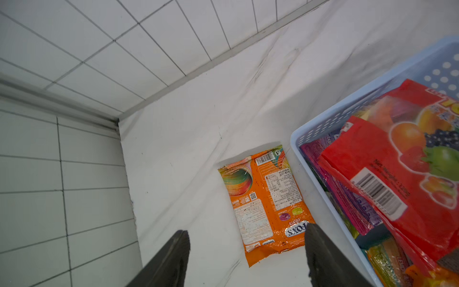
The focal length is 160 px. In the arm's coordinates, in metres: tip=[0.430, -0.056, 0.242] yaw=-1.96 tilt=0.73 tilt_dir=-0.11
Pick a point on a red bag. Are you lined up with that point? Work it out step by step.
Red bag: at (392, 157)
Where the gripper would land if it went straight down: (264, 200)
Error right in the image ≈ 0.148 m
Error up in the image ≈ 0.054 m
Image right, in the arm's axes = (cos(yaw), sin(yaw)) = (cos(-1.96), sin(-1.96)) = (-0.379, -0.925)
Image up, in the arm's axes = (-sin(yaw), cos(yaw)) = (0.925, -0.379)
Move = error right × image right + error up × image up = 0.148 × (-0.379, -0.925) + 0.054 × (0.925, -0.379) = (-0.006, -0.157) m
Target = tip + move = (0.430, -0.056) + (-0.006, -0.157) = (0.424, -0.213) m
Length of the move = √((-0.006)² + (-0.157)²) = 0.157 m
Lined up (within 0.02 m)? 0.157 ≥ 0.02, so no
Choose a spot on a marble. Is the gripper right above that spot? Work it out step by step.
Marble: at (241, 108)
Where the gripper would land if it went straight down: (264, 200)
Error right in the image ≈ -0.043 m
Error up in the image ≈ 0.180 m
Image right, in the arm's axes = (cos(yaw), sin(yaw)) = (cos(-1.96), sin(-1.96)) = (-0.379, -0.925)
Image up, in the arm's axes = (-sin(yaw), cos(yaw)) = (0.925, -0.379)
Move = error right × image right + error up × image up = -0.043 × (-0.379, -0.925) + 0.180 × (0.925, -0.379) = (0.183, -0.028) m
Target = tip + move = (0.430, -0.056) + (0.183, -0.028) = (0.613, -0.084) m
Length of the move = √(0.183² + (-0.028)²) = 0.185 m
Lined up (within 0.02 m)? 0.185 ≥ 0.02, so no
